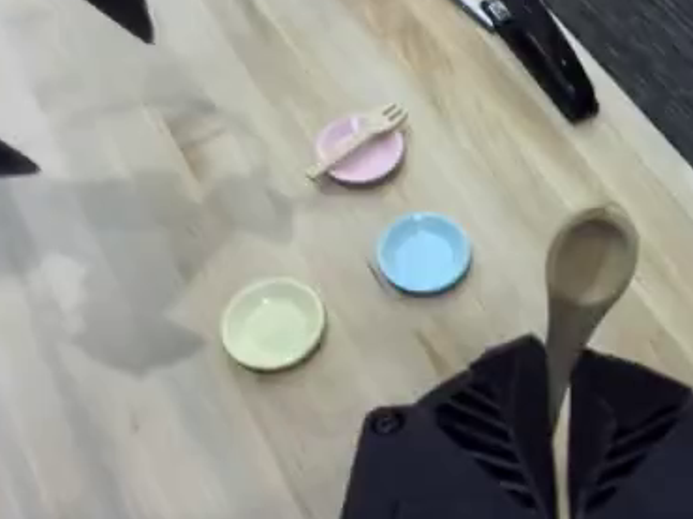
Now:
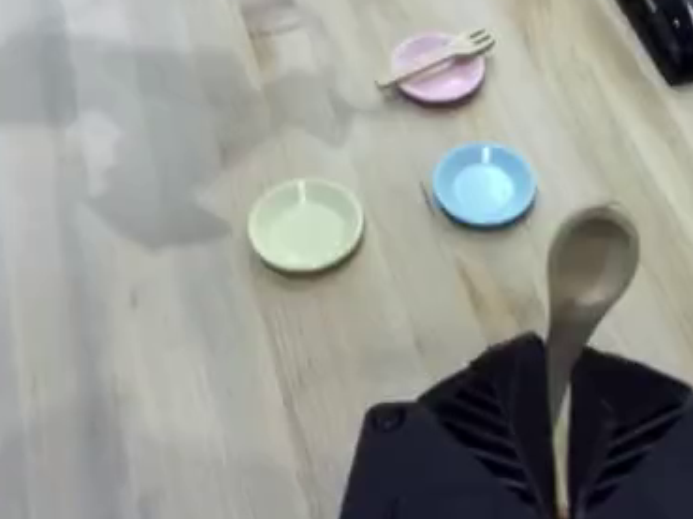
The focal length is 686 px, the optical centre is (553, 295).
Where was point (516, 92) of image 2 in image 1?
[436, 158]
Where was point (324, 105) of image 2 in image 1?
[265, 205]
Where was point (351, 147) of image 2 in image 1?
[297, 240]
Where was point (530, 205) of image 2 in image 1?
[469, 263]
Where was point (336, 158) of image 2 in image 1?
[286, 254]
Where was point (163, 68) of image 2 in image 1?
[107, 198]
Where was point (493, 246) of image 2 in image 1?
[443, 308]
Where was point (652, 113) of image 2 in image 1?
[560, 152]
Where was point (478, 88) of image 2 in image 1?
[401, 162]
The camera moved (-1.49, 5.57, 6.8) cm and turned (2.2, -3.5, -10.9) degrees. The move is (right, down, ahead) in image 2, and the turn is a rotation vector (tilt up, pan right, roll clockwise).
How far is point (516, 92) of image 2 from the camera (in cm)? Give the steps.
In image 1: (436, 158)
Lens distortion: small
With the camera's turn undone = (436, 158) rotated by (-2.2, 3.5, 10.9) degrees = (504, 171)
Shift in y = 171 - 92 = 79 px
Pixels from centre = 171 - 295 = -124 px
Depth = (focal length · move down - pixels from centre · move ahead) / shift = (686 · 5.57 - (-124) · 6.8) / 79 = (3821.02 - (-843.2)) / 79 = 4664.22 / 79 = 59.0 cm
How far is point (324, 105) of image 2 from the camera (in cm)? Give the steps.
In image 1: (265, 205)
Lens distortion: small
With the camera's turn undone = (265, 205) rotated by (-2.2, 3.5, 10.9) degrees = (333, 186)
Shift in y = 186 - 105 = 81 px
Pixels from centre = 186 - 295 = -109 px
Depth = (focal length · move down - pixels from centre · move ahead) / shift = (686 · 5.57 - (-109) · 6.8) / 81 = (3821.02 - (-741.2)) / 81 = 4562.22 / 81 = 56.3 cm
